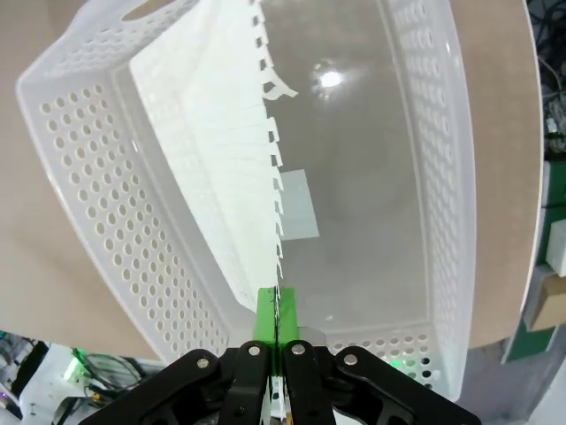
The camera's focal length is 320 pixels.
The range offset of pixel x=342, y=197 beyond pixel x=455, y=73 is 11 cm.
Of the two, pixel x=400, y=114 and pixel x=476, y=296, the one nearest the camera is pixel x=400, y=114.
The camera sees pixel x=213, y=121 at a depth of 19 cm.
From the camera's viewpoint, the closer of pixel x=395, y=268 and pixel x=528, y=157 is pixel x=528, y=157.
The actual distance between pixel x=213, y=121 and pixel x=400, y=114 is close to 11 cm.
